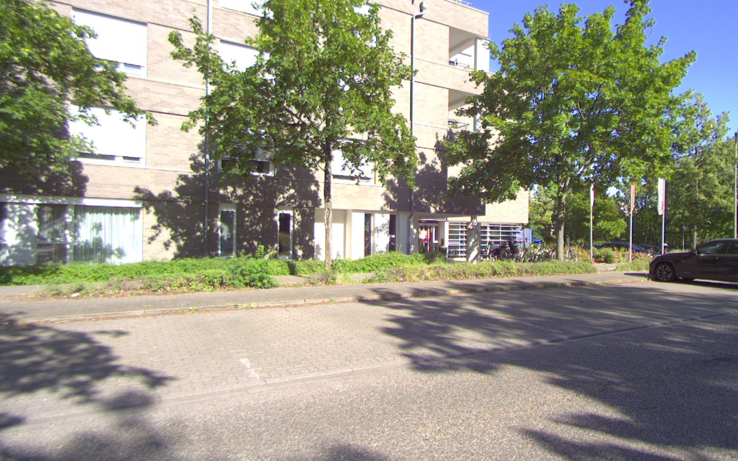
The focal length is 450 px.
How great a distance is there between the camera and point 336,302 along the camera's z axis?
9.49m

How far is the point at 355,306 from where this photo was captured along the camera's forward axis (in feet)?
29.9

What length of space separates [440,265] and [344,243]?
21.2 ft

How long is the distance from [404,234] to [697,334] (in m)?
14.2

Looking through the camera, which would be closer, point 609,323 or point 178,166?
point 609,323

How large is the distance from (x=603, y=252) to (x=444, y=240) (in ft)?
31.1

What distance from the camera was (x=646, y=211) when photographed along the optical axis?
44795mm

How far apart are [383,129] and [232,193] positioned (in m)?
6.86

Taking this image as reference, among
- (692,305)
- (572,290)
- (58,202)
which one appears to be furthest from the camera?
(58,202)

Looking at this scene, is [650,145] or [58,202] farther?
[58,202]

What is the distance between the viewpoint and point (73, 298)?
8932 millimetres

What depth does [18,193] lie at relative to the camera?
14066 millimetres

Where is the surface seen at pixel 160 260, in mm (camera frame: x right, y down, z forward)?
(-5938, 836, 13233)

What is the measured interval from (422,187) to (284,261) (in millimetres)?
8246

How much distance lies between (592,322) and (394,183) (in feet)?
42.9

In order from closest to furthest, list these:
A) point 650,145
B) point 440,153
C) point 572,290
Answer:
point 572,290 < point 650,145 < point 440,153

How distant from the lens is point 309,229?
716 inches

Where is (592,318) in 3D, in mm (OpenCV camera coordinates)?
(4030, 1529, 7913)

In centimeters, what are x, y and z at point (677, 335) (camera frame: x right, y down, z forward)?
(479, 157, 673)

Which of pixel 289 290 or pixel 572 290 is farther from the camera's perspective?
pixel 572 290

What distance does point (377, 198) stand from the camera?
19.6 metres

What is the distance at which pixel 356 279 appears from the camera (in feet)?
42.2

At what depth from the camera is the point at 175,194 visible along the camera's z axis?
52.1 feet
